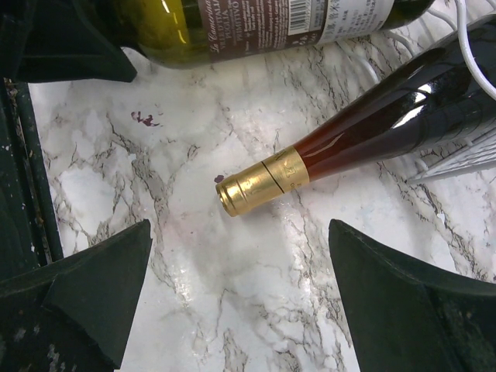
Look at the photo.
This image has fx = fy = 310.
<question>If the image is read out row by row starting from the top, is the gold cap located at 281,173 reached before the wine bottle located at 429,104?</question>
<answer>no</answer>
<question>Which side should I shove the wine bottle located at 429,104 from, left or right, so it slides out of the frame across the closer side edge?</question>
<answer>left</answer>
<question>Nudge the gold cap located at 281,173 a little leftward in the picture: are the wine bottle located at 429,104 and the gold cap located at 281,173 then further apart or closer together?</question>
<answer>further apart</answer>
